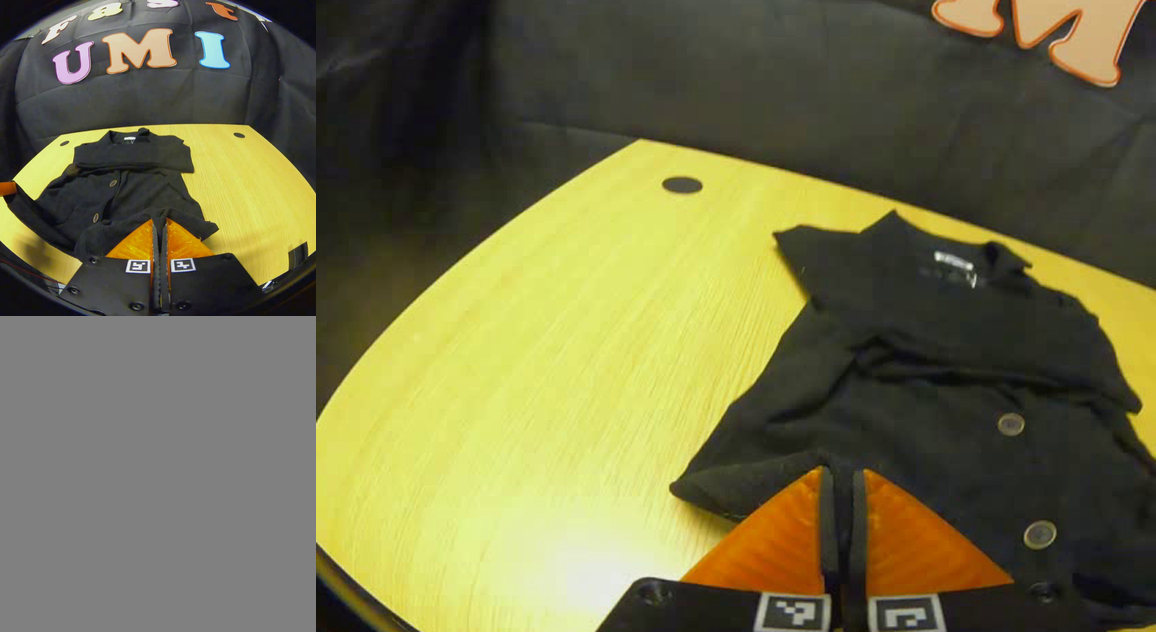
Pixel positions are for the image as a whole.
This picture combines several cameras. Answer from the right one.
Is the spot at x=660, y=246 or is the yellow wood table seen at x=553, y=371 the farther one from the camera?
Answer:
the spot at x=660, y=246
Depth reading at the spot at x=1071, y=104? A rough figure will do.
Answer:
about 0.44 m
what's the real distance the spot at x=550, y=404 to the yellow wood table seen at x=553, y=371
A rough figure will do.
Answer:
about 0.03 m
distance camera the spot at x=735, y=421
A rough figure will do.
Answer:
about 0.25 m
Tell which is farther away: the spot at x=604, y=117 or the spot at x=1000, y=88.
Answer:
the spot at x=604, y=117
